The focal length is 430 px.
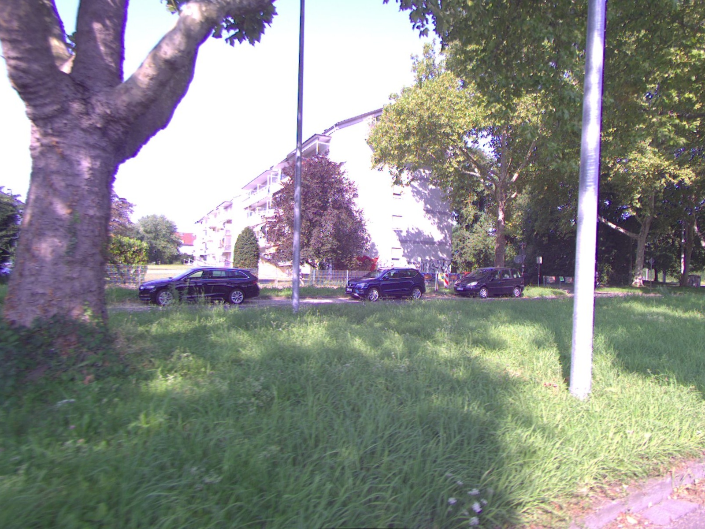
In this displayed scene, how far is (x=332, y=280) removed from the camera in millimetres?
29664

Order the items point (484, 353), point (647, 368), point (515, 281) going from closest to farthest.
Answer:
point (647, 368) → point (484, 353) → point (515, 281)

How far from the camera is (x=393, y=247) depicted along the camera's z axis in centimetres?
3844

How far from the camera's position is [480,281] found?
24582 millimetres

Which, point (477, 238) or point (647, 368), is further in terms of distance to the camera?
point (477, 238)

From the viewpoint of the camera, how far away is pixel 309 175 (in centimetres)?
2963

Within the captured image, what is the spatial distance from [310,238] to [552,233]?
38282 millimetres

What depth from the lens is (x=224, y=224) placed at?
251 ft

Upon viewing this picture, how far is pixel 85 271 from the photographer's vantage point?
429 centimetres

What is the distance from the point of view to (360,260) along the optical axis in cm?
3693

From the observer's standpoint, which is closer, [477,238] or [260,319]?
[260,319]

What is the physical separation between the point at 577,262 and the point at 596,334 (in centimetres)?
4440

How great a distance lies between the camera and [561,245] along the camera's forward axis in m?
47.1

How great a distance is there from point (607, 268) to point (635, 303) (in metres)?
40.0

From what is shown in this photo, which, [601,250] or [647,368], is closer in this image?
[647,368]

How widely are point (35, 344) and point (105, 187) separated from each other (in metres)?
1.58

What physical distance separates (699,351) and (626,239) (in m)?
49.7

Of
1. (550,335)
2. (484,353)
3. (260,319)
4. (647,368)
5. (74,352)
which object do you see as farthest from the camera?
(260,319)

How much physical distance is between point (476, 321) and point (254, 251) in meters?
21.3

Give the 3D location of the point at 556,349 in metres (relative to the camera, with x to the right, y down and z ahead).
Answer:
(2.90, 1.16, 6.05)

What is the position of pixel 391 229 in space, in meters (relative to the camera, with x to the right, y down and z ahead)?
(3.45, -2.97, 38.23)

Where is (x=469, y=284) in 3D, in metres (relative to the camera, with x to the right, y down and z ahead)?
(6.66, 1.10, 24.54)

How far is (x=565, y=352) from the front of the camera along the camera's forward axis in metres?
5.70
